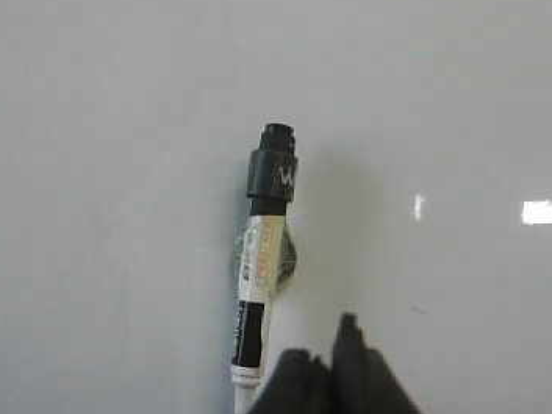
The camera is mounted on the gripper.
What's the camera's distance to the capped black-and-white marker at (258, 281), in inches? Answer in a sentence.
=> Along the camera's viewing axis, the capped black-and-white marker at (258, 281) is 13.1in out.
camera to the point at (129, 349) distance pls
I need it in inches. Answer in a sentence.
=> Looking through the camera, the point at (129, 349) is about 14.4in away.
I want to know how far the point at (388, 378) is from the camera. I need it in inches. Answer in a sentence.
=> The photo places the point at (388, 378) at a depth of 4.2in.
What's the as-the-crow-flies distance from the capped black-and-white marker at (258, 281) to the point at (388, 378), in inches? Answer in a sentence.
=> The straight-line distance between the capped black-and-white marker at (258, 281) and the point at (388, 378) is 8.9in.
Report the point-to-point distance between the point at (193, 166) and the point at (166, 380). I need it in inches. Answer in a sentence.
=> The distance separating the point at (193, 166) and the point at (166, 380) is roughly 4.0in.
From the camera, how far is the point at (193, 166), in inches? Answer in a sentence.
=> The distance from the camera to the point at (193, 166) comes out to 14.6in.
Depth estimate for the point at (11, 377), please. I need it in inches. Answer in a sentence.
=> The distance between the lens and the point at (11, 377) is 14.5in.
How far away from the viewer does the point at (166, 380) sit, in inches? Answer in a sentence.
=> The point at (166, 380) has a depth from the camera of 14.2in.
